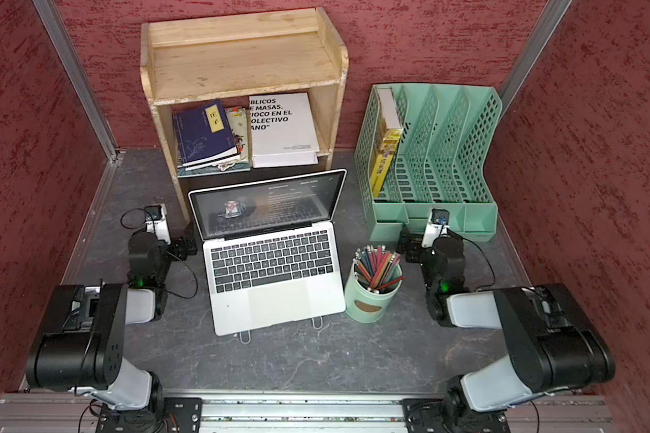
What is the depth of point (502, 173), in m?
1.133
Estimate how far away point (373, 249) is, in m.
0.822
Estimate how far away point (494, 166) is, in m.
1.173
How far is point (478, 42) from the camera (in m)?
0.978
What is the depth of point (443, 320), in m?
0.709
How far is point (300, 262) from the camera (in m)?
0.882
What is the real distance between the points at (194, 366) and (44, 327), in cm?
42.3
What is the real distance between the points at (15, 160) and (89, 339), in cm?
55.5
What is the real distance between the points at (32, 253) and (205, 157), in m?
0.455
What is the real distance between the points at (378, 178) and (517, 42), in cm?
49.6
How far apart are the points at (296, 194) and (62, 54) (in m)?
0.724
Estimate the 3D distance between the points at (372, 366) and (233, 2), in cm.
88.7
